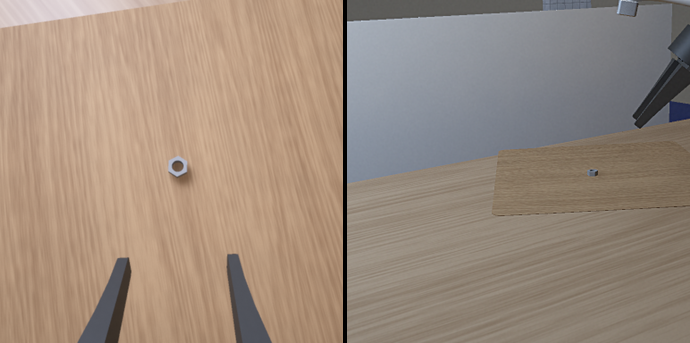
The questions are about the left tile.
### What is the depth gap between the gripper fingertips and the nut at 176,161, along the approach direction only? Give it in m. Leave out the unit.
0.114

